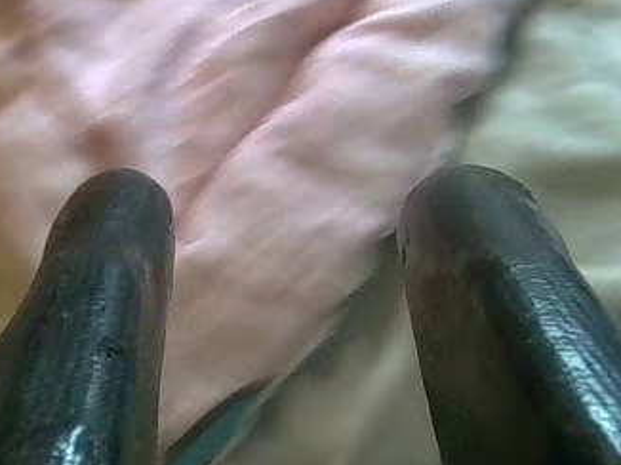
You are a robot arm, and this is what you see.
measured depth of point (265, 193) (cm) = 21
larger camera distance point (589, 101) or point (172, 452) = point (589, 101)
point (343, 199) to point (172, 452) straight line (cm) = 8
